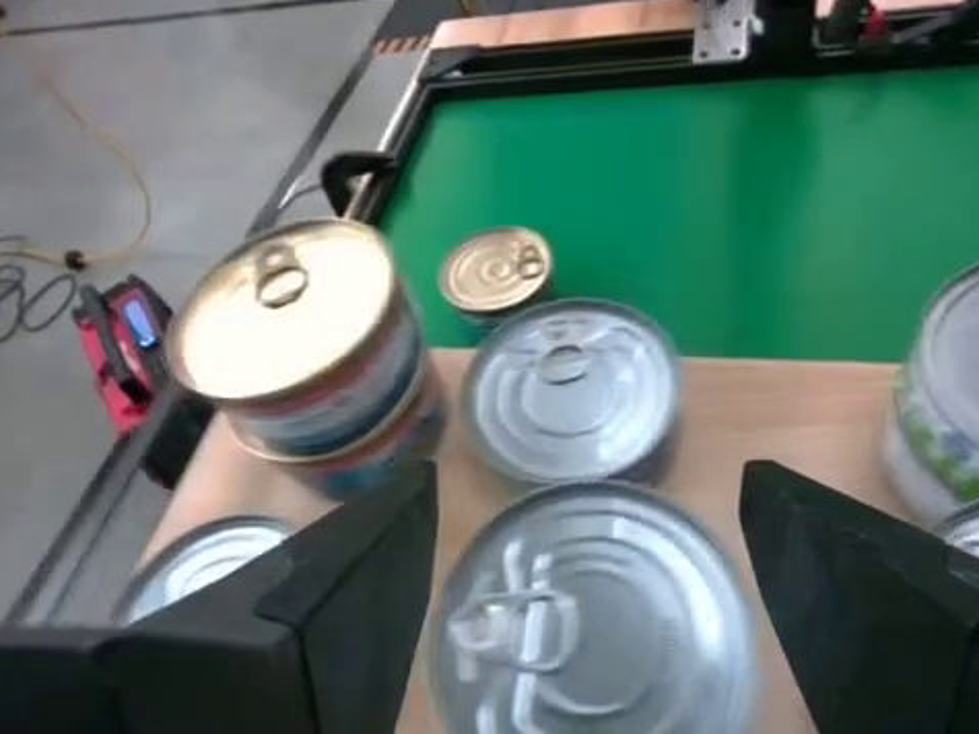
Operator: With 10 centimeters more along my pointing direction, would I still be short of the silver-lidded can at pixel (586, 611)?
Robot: Nope
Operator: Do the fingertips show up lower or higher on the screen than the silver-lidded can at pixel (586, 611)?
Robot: Higher
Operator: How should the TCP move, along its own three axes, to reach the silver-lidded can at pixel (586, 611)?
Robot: Right: 0.4 centimeters; down: 6.2 centimeters; forward: 4.4 centimeters
